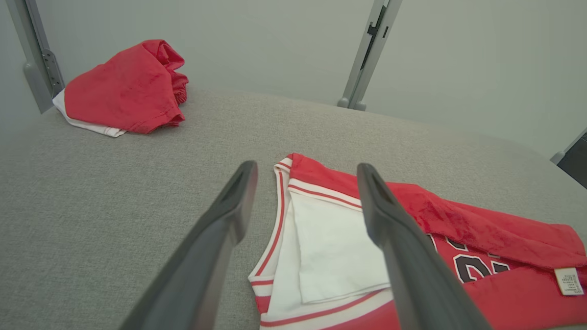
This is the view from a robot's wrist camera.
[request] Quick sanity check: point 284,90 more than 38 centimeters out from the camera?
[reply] yes
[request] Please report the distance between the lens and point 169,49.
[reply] Point 169,49 appears at a camera distance of 38.5 centimeters.
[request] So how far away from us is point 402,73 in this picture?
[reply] The estimated depth of point 402,73 from the camera is 86.1 centimeters.
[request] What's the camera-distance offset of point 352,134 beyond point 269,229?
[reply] Subtracting the depth of point 269,229 from that of point 352,134 gives 17.6 centimeters.
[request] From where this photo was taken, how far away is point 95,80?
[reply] Point 95,80 sits 35.3 centimeters from the camera.
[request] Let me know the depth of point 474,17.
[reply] From the viewpoint of this photo, point 474,17 is 73.9 centimeters away.
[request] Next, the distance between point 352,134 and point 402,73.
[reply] The estimated distance from point 402,73 to point 352,134 is 57.1 centimeters.
